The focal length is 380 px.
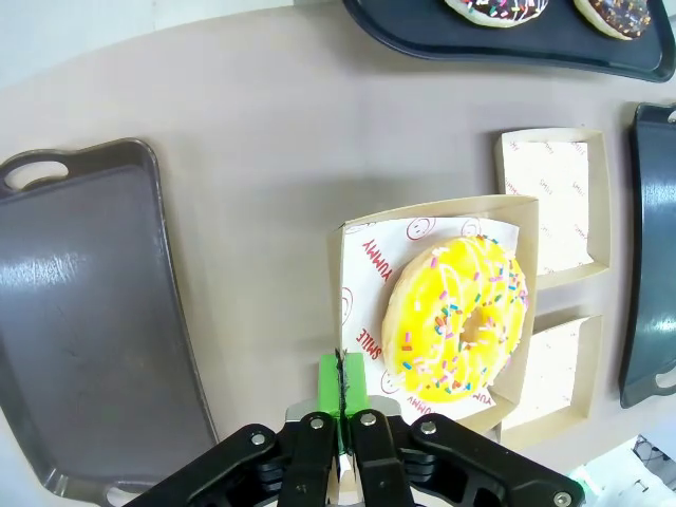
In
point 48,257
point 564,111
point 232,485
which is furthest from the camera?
point 564,111

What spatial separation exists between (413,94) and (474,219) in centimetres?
18.4

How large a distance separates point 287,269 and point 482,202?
0.639 feet

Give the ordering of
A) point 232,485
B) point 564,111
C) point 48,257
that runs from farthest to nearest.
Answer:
point 564,111
point 48,257
point 232,485

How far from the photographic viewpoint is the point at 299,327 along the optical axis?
0.339 metres

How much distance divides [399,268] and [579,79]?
346 millimetres

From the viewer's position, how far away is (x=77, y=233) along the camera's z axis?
0.300 m

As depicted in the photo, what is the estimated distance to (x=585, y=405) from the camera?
0.375m

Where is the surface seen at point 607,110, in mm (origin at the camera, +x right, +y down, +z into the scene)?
(305, -167, 331)

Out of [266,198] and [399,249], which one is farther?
[266,198]

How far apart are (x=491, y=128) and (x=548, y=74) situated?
9.9 centimetres

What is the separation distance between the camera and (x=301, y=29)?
0.962 ft

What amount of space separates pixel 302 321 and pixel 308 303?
0.018 metres

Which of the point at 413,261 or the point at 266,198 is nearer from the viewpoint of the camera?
the point at 413,261

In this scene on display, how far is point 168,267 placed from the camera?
31.6 centimetres

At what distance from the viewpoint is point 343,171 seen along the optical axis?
319mm

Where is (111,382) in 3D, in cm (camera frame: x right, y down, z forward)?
(-23.0, 12.6, 32.8)

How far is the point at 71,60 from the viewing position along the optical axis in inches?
10.73

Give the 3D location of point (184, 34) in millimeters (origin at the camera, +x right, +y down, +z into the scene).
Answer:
(-137, -202, 283)

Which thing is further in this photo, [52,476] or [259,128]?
[52,476]

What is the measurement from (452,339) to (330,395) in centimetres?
7.7

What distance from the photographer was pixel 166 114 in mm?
295

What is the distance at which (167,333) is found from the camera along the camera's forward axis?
325 mm
